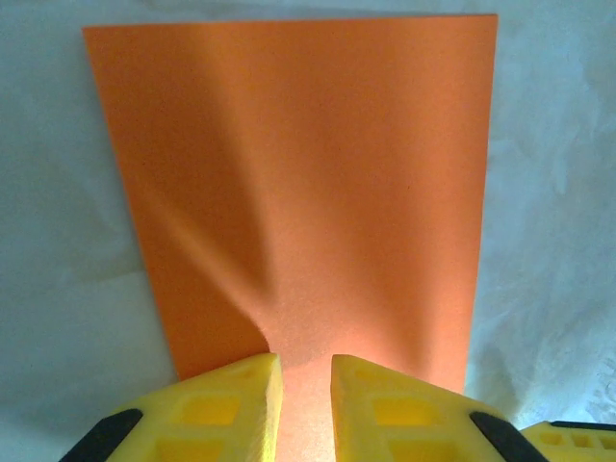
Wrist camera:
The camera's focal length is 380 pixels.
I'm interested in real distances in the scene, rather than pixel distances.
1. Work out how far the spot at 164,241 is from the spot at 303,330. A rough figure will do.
4 cm
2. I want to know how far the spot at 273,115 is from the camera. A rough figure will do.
7 cm
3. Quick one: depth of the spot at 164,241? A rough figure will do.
7 cm
